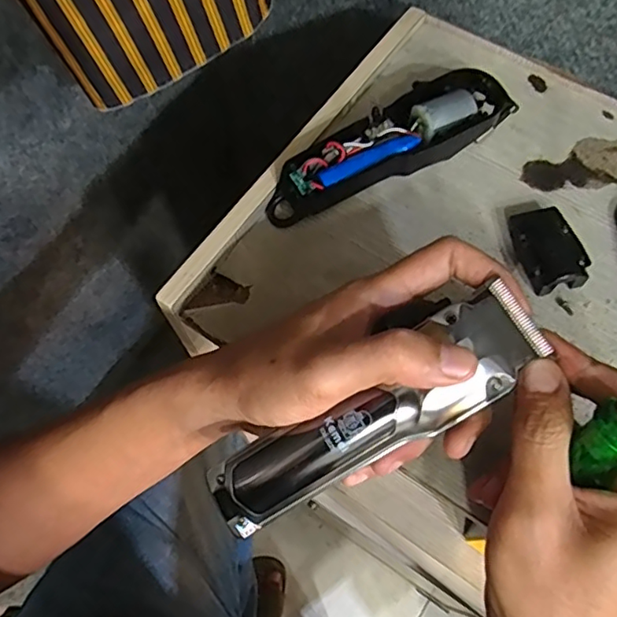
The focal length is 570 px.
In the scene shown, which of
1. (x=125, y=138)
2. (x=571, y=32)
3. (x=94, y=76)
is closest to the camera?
(x=94, y=76)

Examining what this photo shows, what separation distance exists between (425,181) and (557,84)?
130 millimetres

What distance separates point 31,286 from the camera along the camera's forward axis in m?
0.601

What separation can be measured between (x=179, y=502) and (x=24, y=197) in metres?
0.342

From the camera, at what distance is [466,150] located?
1.273 feet

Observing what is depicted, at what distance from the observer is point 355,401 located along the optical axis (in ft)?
0.841

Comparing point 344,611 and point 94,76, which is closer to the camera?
point 94,76

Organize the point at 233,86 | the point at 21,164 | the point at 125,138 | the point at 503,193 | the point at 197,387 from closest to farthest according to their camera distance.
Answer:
the point at 197,387 < the point at 503,193 < the point at 21,164 < the point at 125,138 < the point at 233,86

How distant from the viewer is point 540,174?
382mm

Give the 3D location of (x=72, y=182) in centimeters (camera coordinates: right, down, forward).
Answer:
(-24.0, -12.8, 57.7)

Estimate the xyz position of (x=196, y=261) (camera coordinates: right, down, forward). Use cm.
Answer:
(-6.9, -2.9, 34.9)

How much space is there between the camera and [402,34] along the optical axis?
16.78 inches

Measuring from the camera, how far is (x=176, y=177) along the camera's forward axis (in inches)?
28.46

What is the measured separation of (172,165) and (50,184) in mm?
183

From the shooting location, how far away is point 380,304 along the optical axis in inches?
10.51

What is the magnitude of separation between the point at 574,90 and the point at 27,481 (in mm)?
441

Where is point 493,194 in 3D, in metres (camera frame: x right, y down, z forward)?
(0.123, -0.075, 0.377)

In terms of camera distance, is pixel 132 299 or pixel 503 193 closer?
pixel 503 193

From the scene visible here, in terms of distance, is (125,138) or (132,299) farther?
(132,299)

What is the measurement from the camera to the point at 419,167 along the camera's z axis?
0.369m

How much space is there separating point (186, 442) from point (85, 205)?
0.393 meters

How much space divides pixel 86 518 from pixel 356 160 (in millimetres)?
273

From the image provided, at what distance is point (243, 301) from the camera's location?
0.356 m
